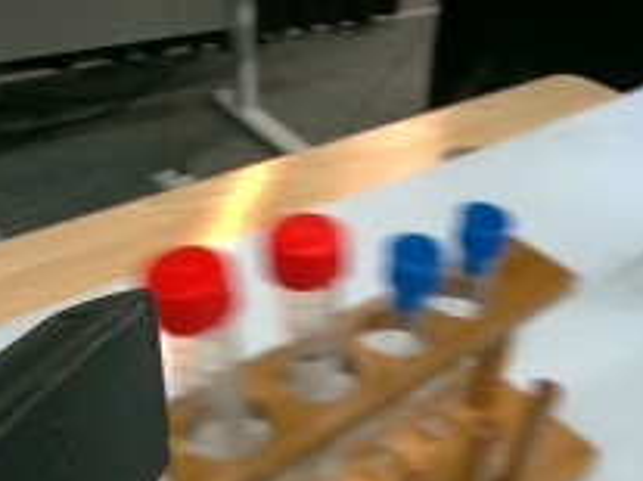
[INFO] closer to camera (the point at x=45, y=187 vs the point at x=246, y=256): the point at x=246, y=256
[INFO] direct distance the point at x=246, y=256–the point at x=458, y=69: 1.35 metres
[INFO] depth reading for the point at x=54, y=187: 1.63 metres
